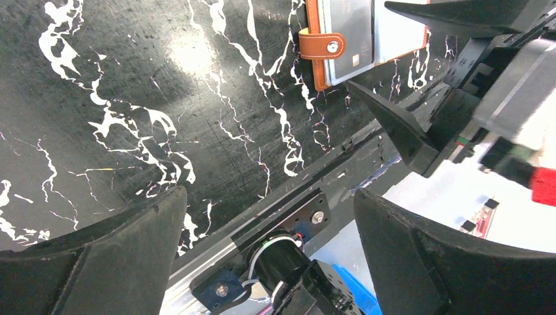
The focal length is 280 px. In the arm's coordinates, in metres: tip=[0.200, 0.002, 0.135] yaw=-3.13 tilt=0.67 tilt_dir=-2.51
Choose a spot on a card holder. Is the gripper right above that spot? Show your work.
Card holder: pixel (321, 46)
Spot straight below the gripper: (192, 122)
Error right in the picture ≈ 0.111 m
Error up in the picture ≈ 0.056 m
Picture right, in the arm's axes = (cos(yaw), sin(yaw)) = (cos(-3.13), sin(-3.13)) = (-1.000, -0.012)
Picture up, in the arm's axes = (-sin(yaw), cos(yaw)) = (0.012, -1.000)
Move = error right * picture right + error up * picture up = 0.111 * (-1.000, -0.012) + 0.056 * (0.012, -1.000) = (-0.110, -0.057) m
New position = tip + move = (0.200, 0.002) + (-0.110, -0.057) = (0.090, -0.055) m
Length of the move = sqrt((-0.110)^2 + (-0.057)^2) = 0.124 m
Lined up (within 0.02 m)? 0.124 >= 0.02, so no
